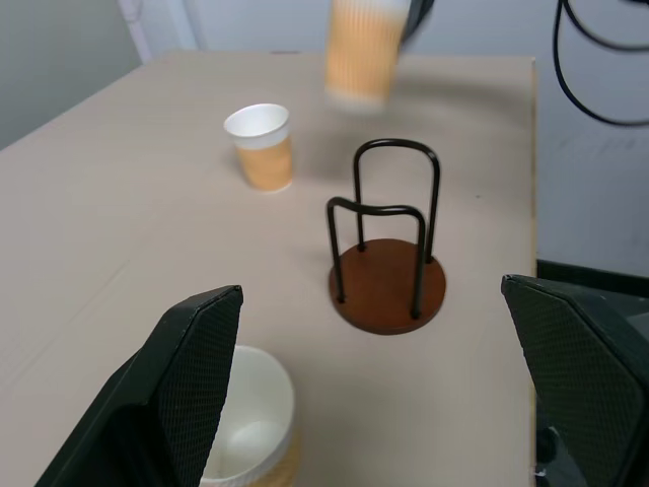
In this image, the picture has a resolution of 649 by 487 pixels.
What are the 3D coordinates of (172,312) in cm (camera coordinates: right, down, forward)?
(-3.0, 1.3, 7.9)

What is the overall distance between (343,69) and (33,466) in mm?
347

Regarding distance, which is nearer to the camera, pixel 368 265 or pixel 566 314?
pixel 566 314

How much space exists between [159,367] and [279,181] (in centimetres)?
38.5

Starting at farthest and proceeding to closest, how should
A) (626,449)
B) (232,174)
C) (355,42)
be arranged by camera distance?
1. (232,174)
2. (355,42)
3. (626,449)

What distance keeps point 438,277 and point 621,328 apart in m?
0.270

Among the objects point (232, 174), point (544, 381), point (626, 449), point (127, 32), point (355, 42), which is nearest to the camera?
point (626, 449)

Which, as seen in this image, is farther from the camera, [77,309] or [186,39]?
[186,39]

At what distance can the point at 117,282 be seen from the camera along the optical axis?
14.68 inches

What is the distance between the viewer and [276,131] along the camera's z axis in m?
0.400

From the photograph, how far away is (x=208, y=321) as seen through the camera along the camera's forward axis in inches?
3.19

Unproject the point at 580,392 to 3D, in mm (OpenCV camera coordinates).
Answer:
(47, 27, 73)

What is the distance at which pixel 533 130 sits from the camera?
1.554ft

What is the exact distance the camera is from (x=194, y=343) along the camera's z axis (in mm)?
73

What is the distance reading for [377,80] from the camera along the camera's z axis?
0.284 metres

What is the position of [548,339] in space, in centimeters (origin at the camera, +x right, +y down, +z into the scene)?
(4.7, 2.0, 8.3)

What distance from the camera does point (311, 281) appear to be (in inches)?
13.80

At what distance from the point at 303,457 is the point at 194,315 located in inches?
8.48

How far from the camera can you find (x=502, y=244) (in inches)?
14.16

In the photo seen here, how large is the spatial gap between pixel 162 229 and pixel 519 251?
348 mm

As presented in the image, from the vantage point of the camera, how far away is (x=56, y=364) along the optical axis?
1.054 ft

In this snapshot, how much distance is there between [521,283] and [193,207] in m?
0.394

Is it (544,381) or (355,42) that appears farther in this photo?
(355,42)
